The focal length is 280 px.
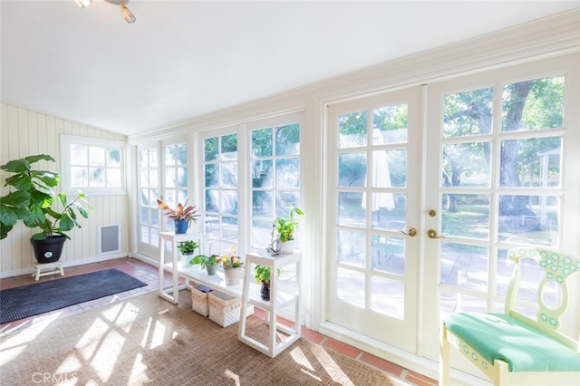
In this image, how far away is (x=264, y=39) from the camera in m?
1.78

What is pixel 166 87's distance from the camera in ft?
8.61

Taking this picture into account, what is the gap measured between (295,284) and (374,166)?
123 centimetres

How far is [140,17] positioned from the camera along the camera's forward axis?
173 centimetres

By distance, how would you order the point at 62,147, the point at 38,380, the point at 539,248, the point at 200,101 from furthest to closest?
the point at 62,147, the point at 200,101, the point at 38,380, the point at 539,248

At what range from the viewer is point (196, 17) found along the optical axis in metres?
1.67

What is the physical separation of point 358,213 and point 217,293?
4.89 feet

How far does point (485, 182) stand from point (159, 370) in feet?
7.72

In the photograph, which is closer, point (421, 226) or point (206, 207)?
point (421, 226)

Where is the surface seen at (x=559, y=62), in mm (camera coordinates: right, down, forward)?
(1383, -667, 1415)

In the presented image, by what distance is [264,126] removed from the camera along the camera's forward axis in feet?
8.76

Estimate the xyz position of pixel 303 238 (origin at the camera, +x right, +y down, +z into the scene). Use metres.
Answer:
(0.11, 0.39, 2.36)

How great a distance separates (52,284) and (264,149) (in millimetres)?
3076

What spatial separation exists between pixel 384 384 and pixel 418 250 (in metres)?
0.85

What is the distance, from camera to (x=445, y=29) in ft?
4.93

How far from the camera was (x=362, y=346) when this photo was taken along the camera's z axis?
2023 millimetres

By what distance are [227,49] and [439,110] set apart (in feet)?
4.89

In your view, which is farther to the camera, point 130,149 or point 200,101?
point 130,149

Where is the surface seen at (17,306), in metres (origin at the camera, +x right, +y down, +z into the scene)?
(-2.67, 1.11, 2.70)

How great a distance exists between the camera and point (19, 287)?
322 cm

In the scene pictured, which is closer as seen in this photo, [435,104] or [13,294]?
[435,104]

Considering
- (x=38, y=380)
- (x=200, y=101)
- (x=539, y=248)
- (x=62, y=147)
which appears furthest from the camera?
(x=62, y=147)

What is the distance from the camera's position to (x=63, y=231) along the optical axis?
367 centimetres
